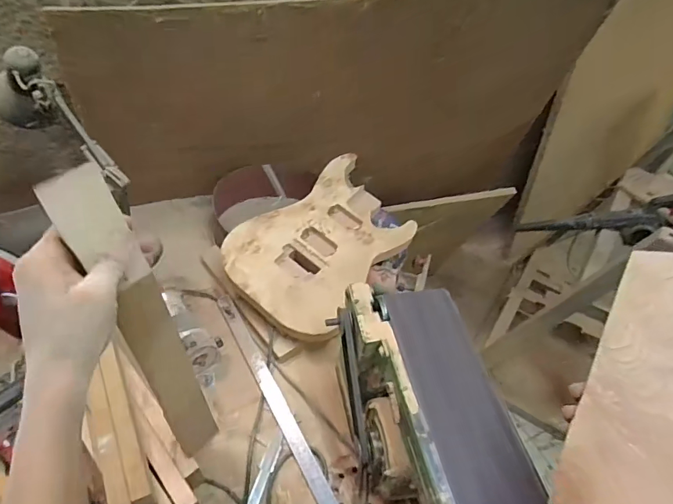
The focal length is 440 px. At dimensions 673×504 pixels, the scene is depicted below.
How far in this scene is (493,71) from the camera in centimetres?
136.4

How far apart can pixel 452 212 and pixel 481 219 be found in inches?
4.38

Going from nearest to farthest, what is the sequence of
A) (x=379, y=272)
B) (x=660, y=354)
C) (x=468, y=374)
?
1. (x=660, y=354)
2. (x=468, y=374)
3. (x=379, y=272)

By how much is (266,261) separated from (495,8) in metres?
0.76

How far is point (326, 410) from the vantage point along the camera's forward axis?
2.647 ft

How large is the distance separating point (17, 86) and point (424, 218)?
1.03m

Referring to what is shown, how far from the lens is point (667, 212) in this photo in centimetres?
118.9

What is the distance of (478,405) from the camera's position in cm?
54.6

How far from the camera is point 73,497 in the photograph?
11.30 inches

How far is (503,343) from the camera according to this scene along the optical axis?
1483 millimetres

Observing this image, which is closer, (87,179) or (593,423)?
(87,179)

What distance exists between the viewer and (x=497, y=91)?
1.42 meters

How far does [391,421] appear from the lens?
59.0 centimetres

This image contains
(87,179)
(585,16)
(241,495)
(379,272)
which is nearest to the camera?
(87,179)

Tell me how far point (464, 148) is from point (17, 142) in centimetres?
134.7

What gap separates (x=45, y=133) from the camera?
109.9 cm

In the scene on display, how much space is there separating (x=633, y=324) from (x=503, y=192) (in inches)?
37.26

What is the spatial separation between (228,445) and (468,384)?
1.383ft

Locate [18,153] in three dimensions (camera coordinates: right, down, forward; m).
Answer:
(-0.805, -0.248, 1.071)

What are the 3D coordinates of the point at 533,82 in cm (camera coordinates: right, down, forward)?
(57.2, -49.1, 137.0)

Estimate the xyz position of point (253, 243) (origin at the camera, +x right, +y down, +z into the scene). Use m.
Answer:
(-0.169, -0.014, 0.876)

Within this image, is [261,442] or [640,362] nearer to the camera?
[640,362]

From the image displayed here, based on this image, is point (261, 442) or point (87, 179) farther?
point (261, 442)
